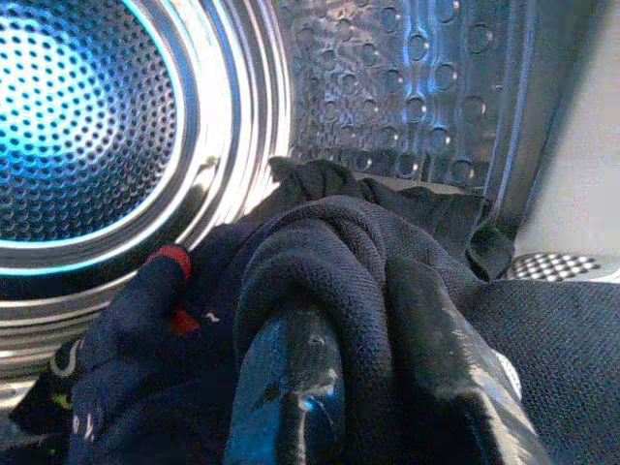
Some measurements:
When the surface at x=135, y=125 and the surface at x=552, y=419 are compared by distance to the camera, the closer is the surface at x=552, y=419.
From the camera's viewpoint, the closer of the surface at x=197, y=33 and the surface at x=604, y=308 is the surface at x=604, y=308.
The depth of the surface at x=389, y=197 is 22 centimeters.
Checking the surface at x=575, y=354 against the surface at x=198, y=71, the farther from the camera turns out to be the surface at x=198, y=71.
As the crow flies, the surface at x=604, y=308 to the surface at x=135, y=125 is 49 centimeters.
